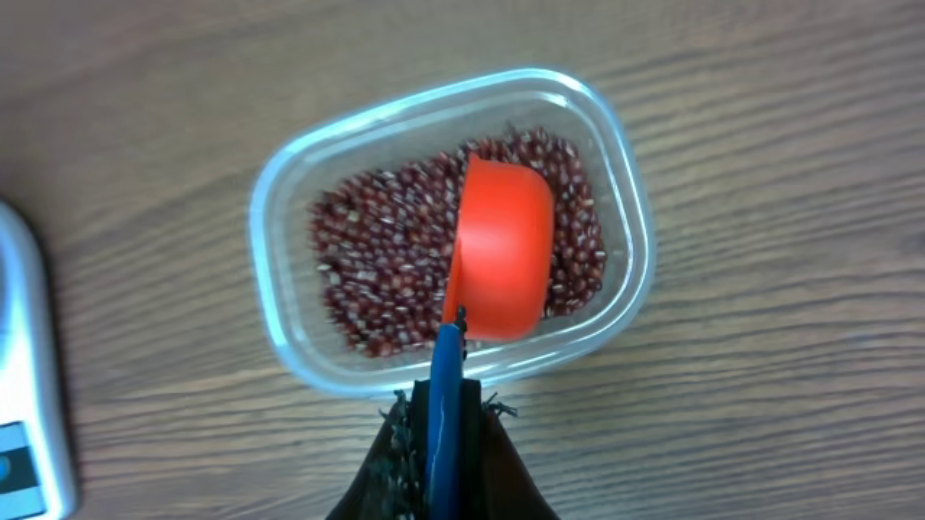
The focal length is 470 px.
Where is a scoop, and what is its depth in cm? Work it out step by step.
Position in the image: (502, 247)
Opposite edges: (488, 338), (517, 165)
Size in pixels = sqrt((517 - 488)^2 + (338 - 165)^2) = 175 px
Actual size ≈ 5.6 cm
Depth = focal length * actual size / size in pixels = 470 * 5.6 / 175 = 15.0 cm
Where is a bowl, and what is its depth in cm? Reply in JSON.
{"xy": [396, 132], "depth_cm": 20.3}
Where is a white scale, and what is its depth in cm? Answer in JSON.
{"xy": [36, 470], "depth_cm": 26.7}
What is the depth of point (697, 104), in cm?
24.6
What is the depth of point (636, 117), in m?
0.25
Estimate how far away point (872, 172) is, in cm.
22.9
